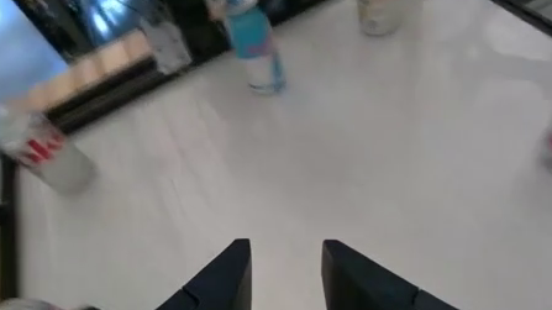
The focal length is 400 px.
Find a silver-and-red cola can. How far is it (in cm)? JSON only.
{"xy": [32, 141], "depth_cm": 48.9}
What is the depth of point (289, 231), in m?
0.449
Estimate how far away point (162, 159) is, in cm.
56.7
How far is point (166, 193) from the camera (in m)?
0.531
